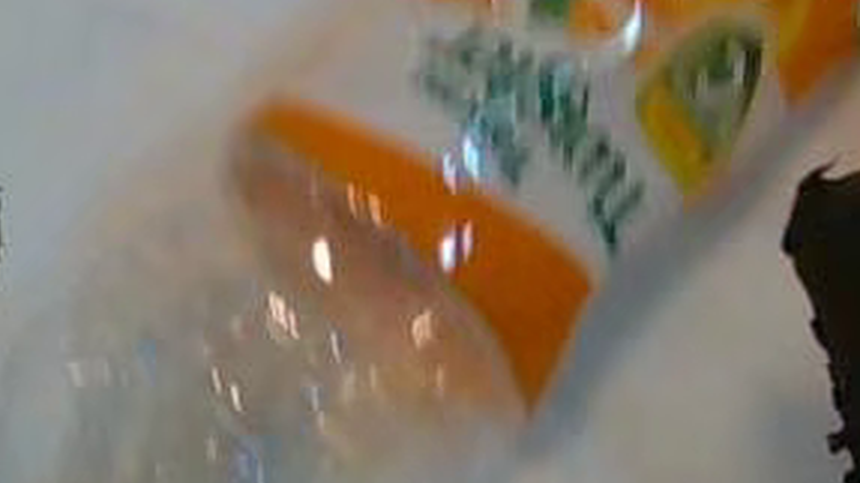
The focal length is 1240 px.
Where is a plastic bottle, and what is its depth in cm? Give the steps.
Pixel: (250, 445)
Endpoints: (218, 187), (510, 458)
Span in the image = √((510 - 218)² + (458 - 187)²) = 398 px
Physical span ≈ 5.2 cm
Distance from the camera = focal length × physical span / span in the image = 1240 × 5.2 / 398 = 16.2 cm
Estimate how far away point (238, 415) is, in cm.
16.6
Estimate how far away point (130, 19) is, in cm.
21.5
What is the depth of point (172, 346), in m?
0.180
